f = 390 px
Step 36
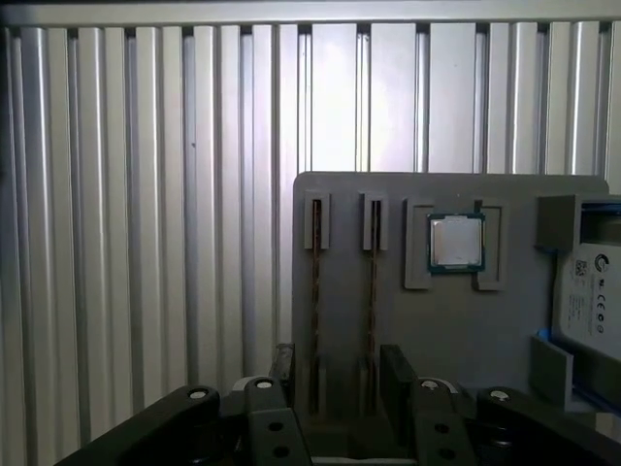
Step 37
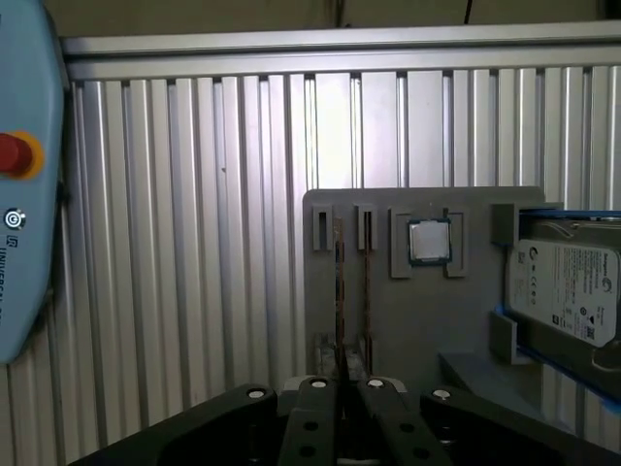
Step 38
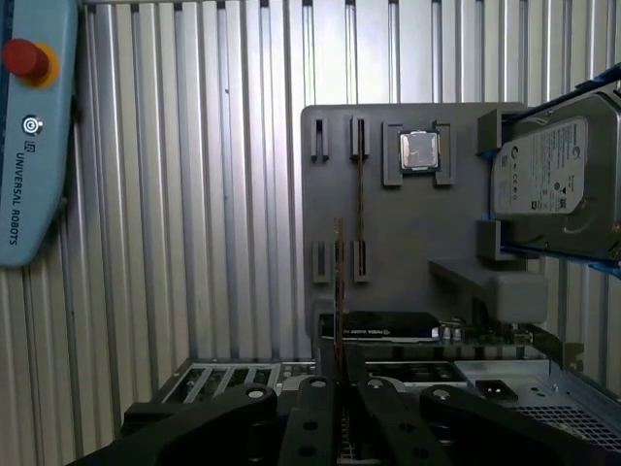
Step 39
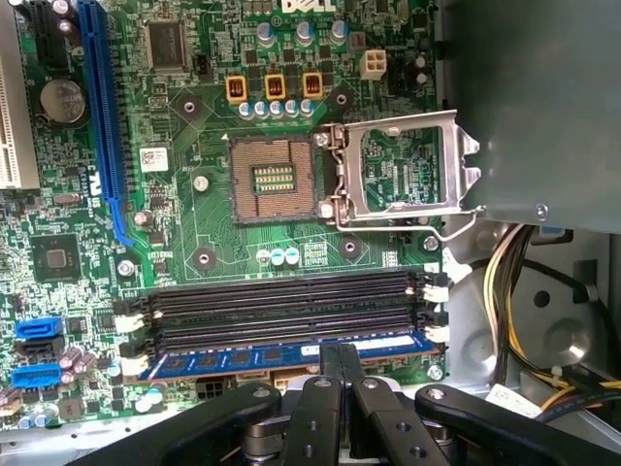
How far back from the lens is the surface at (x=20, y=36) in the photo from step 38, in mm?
Depth: 314 mm.
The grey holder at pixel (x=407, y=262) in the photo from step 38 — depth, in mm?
I'd estimate 353 mm.
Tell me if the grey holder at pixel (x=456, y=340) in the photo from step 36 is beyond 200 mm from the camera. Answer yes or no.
Yes
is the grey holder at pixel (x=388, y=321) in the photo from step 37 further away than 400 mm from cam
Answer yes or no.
No
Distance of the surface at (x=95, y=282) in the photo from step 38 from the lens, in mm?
Close to 362 mm.
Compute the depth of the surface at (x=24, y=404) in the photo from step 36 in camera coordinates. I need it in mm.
The camera is 273 mm from the surface at (x=24, y=404) in the photo from step 36.
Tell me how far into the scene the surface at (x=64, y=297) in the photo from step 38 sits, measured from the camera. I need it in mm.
364 mm.
